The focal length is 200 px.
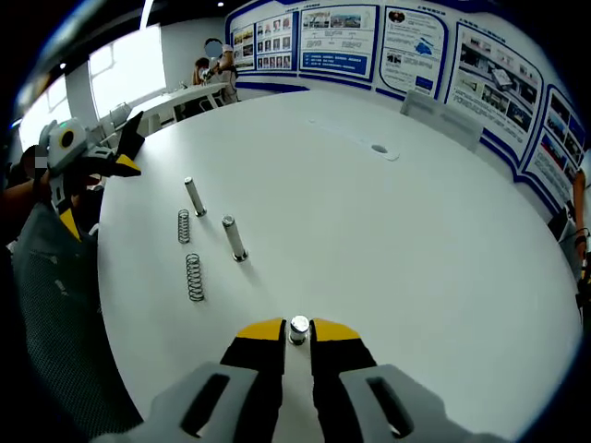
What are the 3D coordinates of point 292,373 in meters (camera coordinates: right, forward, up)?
(-0.006, 0.129, -0.122)

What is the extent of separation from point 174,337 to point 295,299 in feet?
0.425

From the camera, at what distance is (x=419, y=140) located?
50.3cm

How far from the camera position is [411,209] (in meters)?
0.269

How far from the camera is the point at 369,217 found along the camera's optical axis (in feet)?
0.829

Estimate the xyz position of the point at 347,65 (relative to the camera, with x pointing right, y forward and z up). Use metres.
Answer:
(0.571, 1.651, 1.897)

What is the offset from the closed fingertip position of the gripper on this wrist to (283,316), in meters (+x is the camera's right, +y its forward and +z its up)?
(-0.019, 0.039, -0.020)

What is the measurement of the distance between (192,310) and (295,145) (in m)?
0.359

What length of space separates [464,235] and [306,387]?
316 millimetres

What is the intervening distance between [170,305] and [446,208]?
1.431 ft

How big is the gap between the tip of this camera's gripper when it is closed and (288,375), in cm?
6.3

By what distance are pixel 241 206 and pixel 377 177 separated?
0.234 meters

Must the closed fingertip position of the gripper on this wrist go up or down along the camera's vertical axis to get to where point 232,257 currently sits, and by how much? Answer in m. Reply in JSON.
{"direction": "up", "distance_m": 0.029}

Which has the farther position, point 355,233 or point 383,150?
point 383,150

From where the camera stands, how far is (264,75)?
2611 millimetres

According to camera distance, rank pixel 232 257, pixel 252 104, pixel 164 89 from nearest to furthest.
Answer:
pixel 232 257, pixel 252 104, pixel 164 89

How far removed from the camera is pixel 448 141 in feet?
1.898

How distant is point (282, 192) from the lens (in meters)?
0.280

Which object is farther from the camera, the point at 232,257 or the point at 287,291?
the point at 232,257

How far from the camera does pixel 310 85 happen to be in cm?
219.5

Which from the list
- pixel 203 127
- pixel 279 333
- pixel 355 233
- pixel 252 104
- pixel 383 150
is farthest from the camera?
pixel 252 104

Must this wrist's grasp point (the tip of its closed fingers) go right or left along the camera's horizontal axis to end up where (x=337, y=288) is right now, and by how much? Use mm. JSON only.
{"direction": "right", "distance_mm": 34}

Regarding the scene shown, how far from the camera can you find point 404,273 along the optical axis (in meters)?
0.196

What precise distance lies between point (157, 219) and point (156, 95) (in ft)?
14.102

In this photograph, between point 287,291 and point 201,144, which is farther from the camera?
point 201,144

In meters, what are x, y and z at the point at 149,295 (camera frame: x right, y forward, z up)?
(-0.169, 0.162, -0.078)

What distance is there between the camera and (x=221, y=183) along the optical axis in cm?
29.5
